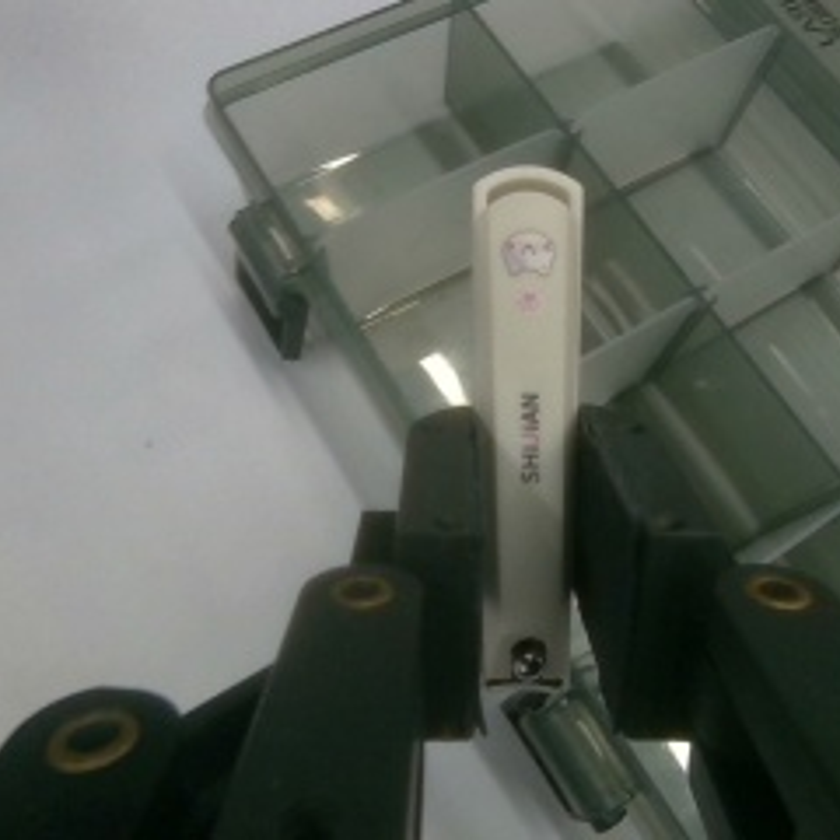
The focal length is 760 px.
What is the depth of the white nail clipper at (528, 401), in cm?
9.2
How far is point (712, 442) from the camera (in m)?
0.177
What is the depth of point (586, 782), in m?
0.130
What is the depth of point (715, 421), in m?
0.171
